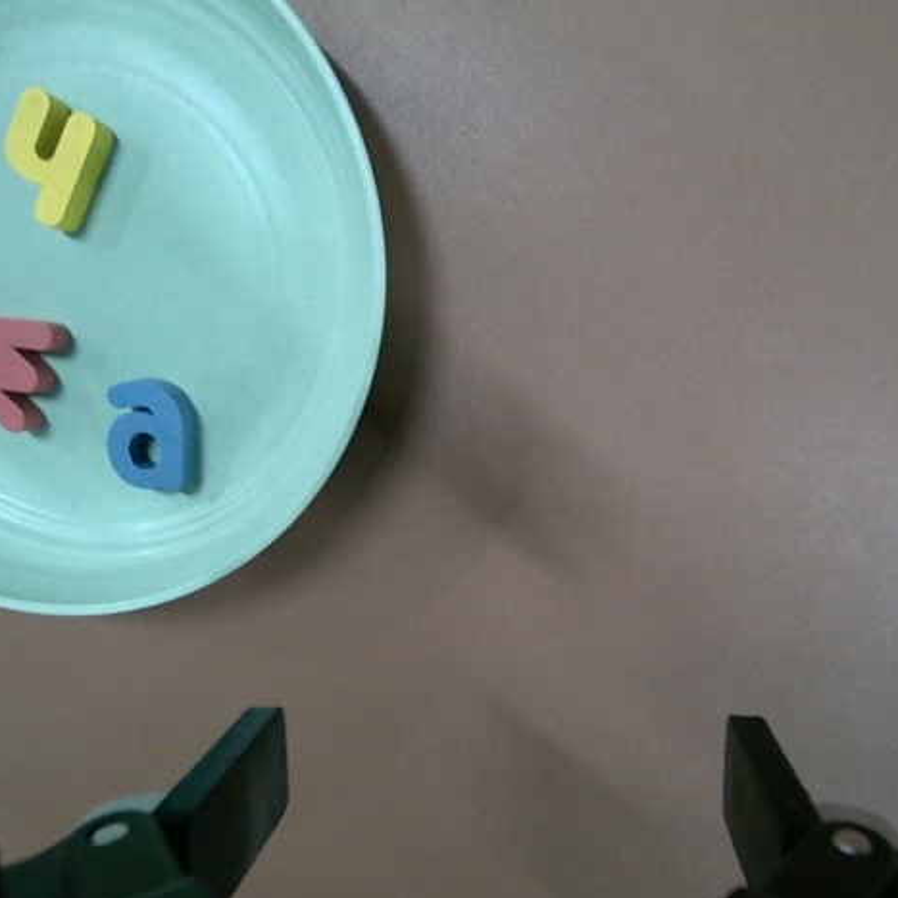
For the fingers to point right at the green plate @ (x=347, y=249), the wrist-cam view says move up.
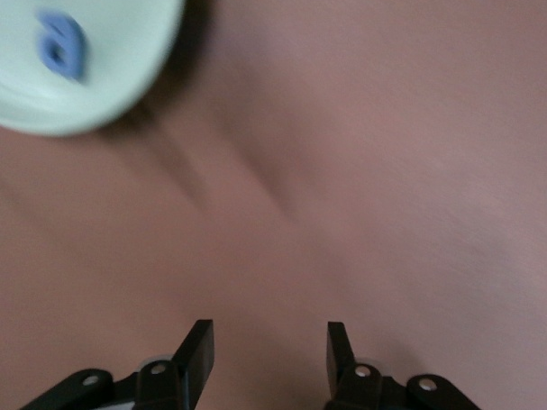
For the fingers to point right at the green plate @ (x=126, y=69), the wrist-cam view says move up.
